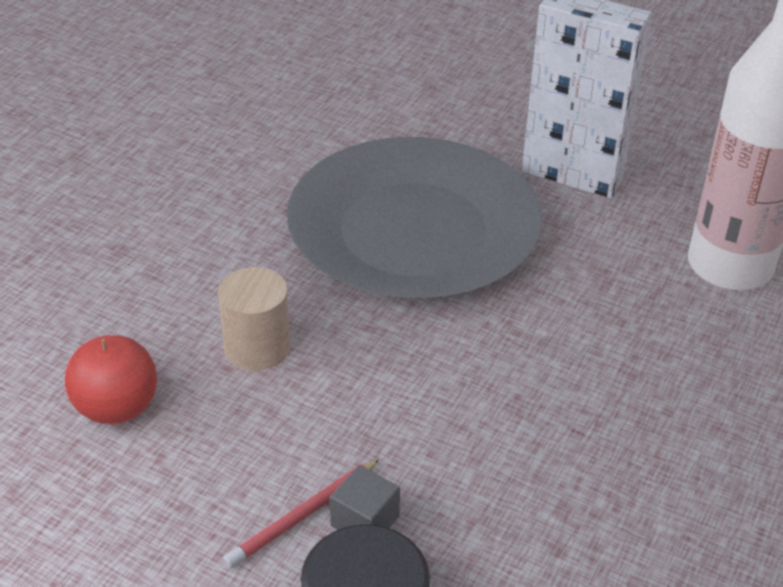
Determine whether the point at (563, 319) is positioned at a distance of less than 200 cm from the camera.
Yes.

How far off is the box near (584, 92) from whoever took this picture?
~110.3 cm.

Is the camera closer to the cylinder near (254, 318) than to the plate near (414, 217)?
Yes.

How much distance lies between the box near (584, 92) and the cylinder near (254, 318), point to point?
~37.2 cm.

